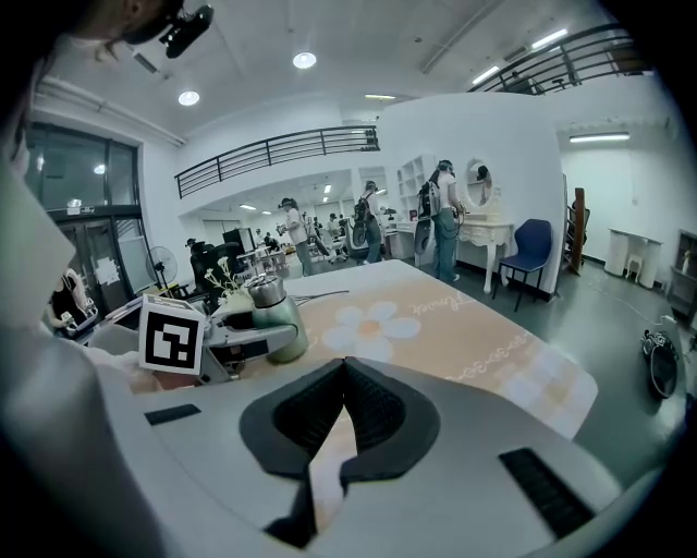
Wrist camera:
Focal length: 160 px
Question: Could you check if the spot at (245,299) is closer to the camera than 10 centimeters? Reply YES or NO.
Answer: NO

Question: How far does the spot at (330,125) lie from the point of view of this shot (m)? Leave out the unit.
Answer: 3.679

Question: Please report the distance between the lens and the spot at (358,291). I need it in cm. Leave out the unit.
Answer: 45.4

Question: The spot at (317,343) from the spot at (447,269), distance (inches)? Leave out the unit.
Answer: 86.1

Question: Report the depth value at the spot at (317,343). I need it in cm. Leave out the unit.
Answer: 27.7

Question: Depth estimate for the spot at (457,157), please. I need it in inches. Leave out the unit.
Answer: 69.1

